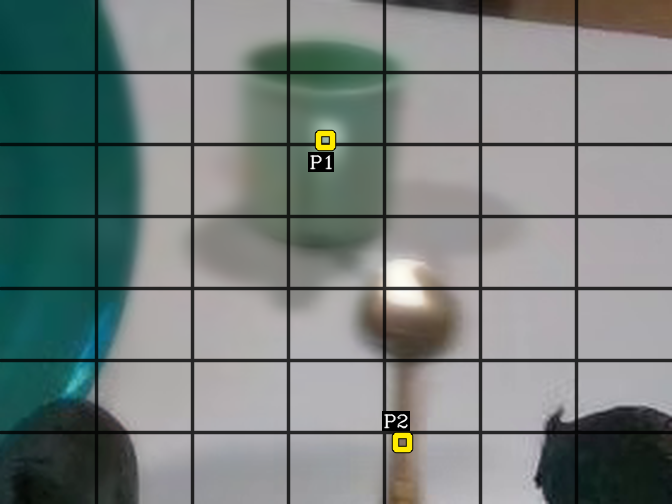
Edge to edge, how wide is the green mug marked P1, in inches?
about 2.9 inches

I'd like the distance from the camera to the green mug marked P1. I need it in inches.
about 17.2 inches

